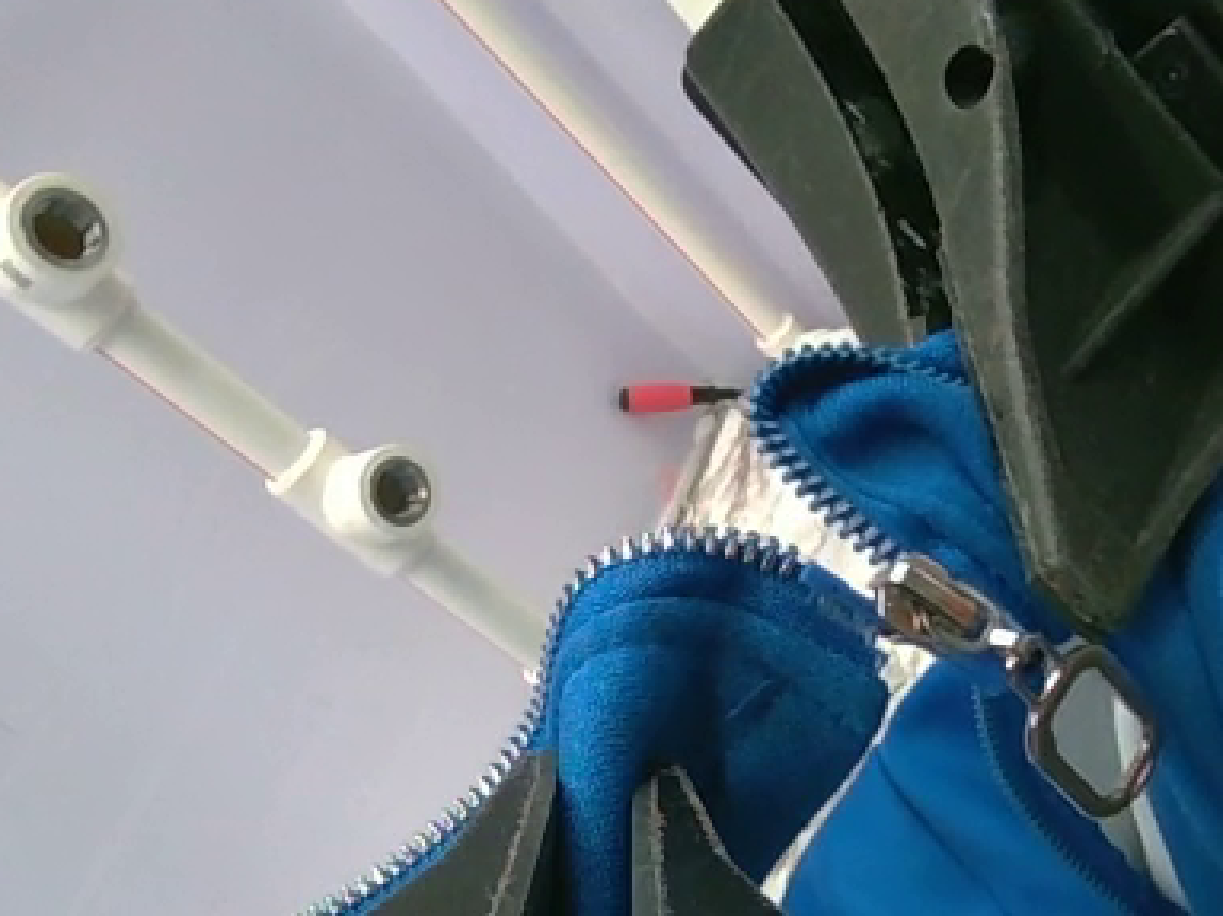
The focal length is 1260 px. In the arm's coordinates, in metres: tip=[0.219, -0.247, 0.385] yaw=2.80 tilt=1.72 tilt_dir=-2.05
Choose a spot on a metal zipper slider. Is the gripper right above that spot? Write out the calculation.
Metal zipper slider: pixel (937, 614)
Where the gripper would land: (602, 789)
Error right in the picture ≈ 0.041 m
Error up in the picture ≈ 0.014 m
Picture right, in the arm's axes = (cos(yaw), sin(yaw)) = (cos(2.80), sin(2.80)) = (-0.942, 0.335)
Picture up, in the arm's axes = (-sin(yaw), cos(yaw)) = (-0.335, -0.942)
Move = error right × picture right + error up × picture up = 0.041 × (-0.942, 0.335) + 0.014 × (-0.335, -0.942) = (-0.043, 0.001) m
New position = tip + move = (0.219, -0.247) + (-0.043, 0.001) = (0.176, -0.246) m
Length of the move = √((-0.043)² + 0.001²) = 0.043 m
Lined up (within 0.02 m)? 0.043 ≥ 0.02, so no
